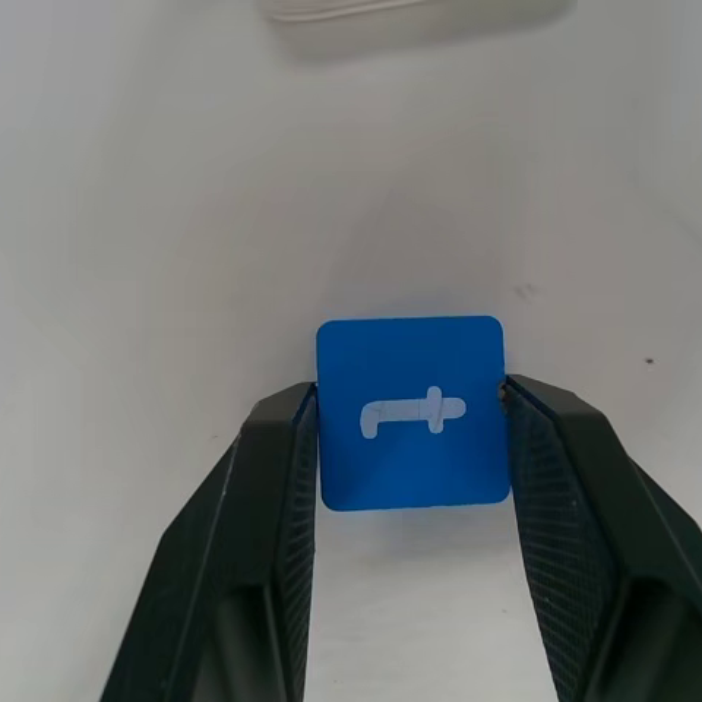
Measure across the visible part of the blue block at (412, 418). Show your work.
Physical size ≈ 3.1 cm
Endpoints: (408, 319), (416, 506)
Apparent size = √((416 - 408)² + (506 - 319)²) = 187 px
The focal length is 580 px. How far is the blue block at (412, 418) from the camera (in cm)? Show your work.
Depth = focal length · physical size / apparent size = 580 · 3.1 / 187 = 9.6 cm
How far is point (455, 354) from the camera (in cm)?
9.6
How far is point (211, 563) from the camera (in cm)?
6.0
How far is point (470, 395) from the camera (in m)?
0.095
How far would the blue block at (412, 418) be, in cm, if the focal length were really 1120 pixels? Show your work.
Depth = focal length · physical size / apparent size = 1120 · 3.1 / 187 = 18.6 cm
